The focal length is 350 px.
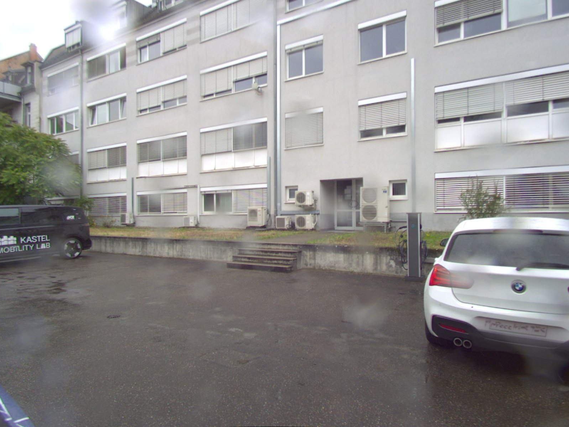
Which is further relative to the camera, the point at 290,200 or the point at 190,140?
the point at 190,140

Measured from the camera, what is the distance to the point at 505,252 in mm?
3452

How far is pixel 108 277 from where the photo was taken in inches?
346

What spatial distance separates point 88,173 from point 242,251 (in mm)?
18885

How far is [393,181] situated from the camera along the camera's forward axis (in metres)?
14.0

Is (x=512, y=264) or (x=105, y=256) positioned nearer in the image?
(x=512, y=264)

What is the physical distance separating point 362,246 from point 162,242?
7141mm

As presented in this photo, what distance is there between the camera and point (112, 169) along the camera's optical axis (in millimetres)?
22896

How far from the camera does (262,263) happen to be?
31.5 ft

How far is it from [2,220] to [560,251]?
14862 mm

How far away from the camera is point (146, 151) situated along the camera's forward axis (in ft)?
70.3

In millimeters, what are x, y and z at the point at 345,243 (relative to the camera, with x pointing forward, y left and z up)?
(9682, -1660, -789)

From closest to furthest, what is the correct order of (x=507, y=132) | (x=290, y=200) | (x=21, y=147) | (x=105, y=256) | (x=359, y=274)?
1. (x=359, y=274)
2. (x=507, y=132)
3. (x=105, y=256)
4. (x=290, y=200)
5. (x=21, y=147)

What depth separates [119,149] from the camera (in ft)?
73.6

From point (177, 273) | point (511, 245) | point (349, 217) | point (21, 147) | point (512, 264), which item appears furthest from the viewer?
point (21, 147)

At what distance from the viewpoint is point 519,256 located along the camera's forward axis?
341 centimetres

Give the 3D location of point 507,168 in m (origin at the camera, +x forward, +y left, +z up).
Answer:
(12.01, -7.39, 1.44)

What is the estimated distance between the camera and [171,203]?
65.4 feet

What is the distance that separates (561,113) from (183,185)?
16.5 metres

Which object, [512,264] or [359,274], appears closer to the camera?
[512,264]

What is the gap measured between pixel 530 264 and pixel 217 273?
9026mm

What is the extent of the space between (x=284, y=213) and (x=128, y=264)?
23.9 ft

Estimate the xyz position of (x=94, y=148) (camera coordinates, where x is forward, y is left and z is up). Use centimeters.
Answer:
(2357, 1282, 427)
